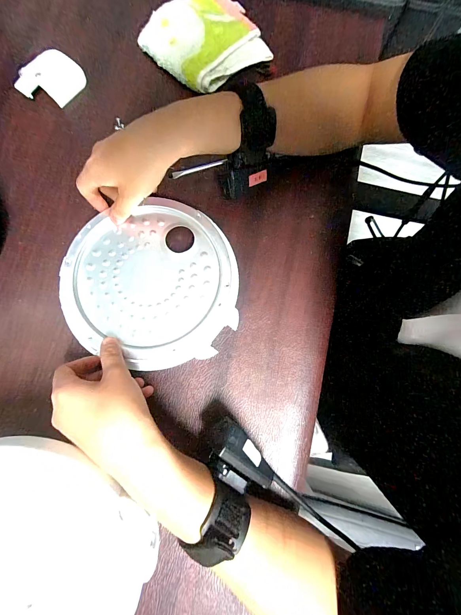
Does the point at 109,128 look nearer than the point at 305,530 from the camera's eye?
No

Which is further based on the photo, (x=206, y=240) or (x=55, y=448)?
(x=206, y=240)

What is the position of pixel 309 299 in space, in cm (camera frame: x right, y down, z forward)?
(9.3, -0.9, 32.0)

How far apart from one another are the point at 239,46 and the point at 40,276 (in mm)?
393

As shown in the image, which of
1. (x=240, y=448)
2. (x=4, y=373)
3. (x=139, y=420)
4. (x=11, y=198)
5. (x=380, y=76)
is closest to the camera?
(x=139, y=420)

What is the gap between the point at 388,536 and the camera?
14.48 inches

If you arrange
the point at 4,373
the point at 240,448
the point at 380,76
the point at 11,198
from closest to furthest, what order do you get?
the point at 240,448 < the point at 380,76 < the point at 4,373 < the point at 11,198

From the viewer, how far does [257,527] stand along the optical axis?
21.9cm

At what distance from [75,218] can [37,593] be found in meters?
0.369

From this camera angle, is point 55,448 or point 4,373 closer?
point 55,448

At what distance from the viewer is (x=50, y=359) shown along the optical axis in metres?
0.306

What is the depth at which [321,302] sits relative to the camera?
320 millimetres

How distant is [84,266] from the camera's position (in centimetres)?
31.3

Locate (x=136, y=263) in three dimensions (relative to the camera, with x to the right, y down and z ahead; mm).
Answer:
(-109, -51, 315)

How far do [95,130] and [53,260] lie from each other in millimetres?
188

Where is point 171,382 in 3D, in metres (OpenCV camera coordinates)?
(-0.065, 0.083, 0.300)

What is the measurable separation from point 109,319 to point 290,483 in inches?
10.22

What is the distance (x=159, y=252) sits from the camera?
0.314 meters

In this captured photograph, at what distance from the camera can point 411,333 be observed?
0.210 meters

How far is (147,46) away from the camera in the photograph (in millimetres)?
373

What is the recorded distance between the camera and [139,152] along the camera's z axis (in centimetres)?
25.1

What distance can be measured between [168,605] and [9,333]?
0.328 metres

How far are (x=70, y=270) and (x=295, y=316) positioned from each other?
0.264 m
